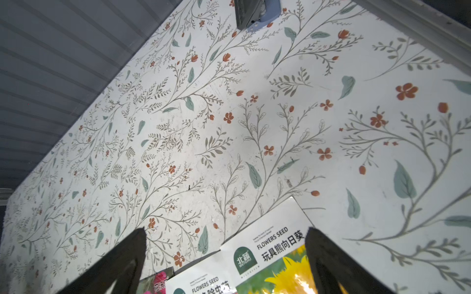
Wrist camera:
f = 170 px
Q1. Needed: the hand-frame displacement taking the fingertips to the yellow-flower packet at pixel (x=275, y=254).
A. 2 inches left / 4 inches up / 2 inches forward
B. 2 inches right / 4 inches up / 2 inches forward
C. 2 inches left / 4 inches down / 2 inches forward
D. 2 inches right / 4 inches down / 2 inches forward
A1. D

